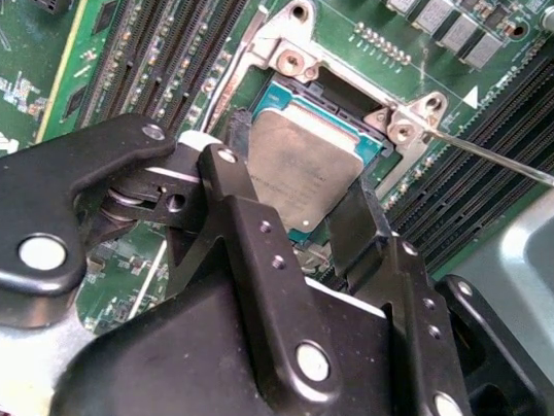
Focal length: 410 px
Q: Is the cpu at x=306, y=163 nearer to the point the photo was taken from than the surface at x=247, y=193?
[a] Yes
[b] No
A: [b] No
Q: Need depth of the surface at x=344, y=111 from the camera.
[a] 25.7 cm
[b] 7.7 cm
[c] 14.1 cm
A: [c] 14.1 cm
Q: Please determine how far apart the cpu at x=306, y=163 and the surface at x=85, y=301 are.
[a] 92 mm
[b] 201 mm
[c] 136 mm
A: [c] 136 mm
